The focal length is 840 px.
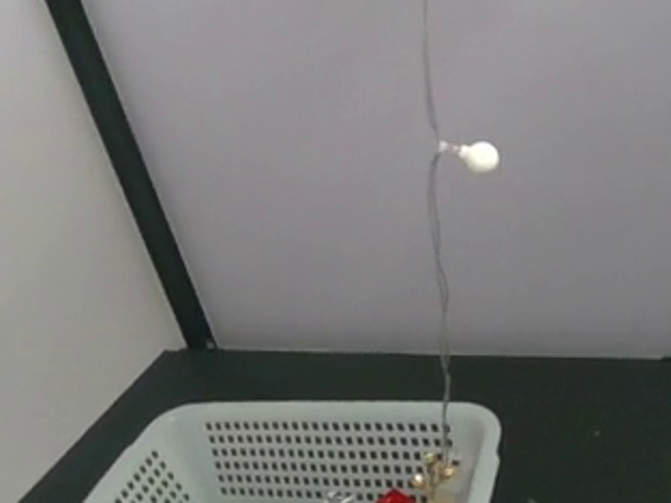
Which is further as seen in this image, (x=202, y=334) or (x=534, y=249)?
(x=202, y=334)

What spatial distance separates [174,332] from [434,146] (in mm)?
482

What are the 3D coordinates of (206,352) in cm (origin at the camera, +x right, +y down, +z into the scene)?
(-17.1, 13.4, 113.0)

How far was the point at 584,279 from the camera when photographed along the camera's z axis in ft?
3.03

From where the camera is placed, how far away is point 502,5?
813 mm

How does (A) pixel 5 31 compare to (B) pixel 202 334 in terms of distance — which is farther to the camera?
(B) pixel 202 334

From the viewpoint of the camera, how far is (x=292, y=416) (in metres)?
0.78

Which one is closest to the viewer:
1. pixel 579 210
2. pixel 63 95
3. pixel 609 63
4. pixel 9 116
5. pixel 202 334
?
pixel 609 63

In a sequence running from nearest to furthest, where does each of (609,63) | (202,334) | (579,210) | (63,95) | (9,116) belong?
(609,63) → (579,210) → (9,116) → (63,95) → (202,334)

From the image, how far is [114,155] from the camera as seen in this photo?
1.08 m

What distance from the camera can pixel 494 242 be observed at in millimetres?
947

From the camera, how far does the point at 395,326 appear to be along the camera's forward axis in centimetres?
106.8

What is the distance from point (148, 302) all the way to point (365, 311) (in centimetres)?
29.6

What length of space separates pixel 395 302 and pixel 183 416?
33.2cm

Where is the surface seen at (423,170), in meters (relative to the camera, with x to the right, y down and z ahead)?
(0.099, -0.091, 0.940)

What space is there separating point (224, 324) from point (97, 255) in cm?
21.9

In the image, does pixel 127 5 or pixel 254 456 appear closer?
pixel 254 456

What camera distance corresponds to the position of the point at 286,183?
102.7cm

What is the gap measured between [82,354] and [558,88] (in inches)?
25.08

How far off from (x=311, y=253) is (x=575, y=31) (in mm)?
430

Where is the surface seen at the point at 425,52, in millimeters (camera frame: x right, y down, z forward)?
(94, -207, 870)

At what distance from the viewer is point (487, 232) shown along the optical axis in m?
0.94

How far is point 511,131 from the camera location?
873 mm
